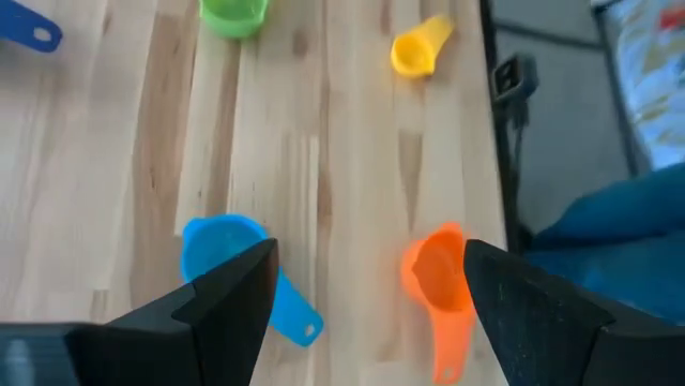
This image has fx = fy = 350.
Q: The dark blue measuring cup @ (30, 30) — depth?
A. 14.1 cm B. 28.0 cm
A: B
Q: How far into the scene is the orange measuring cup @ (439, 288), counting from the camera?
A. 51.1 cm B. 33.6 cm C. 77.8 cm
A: B
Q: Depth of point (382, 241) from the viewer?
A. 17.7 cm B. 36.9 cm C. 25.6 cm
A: B
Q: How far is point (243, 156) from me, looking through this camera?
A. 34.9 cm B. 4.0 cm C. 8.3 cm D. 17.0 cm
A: A
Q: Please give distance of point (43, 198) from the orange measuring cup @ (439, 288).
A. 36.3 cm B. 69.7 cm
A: A
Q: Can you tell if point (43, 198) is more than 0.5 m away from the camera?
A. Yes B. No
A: B
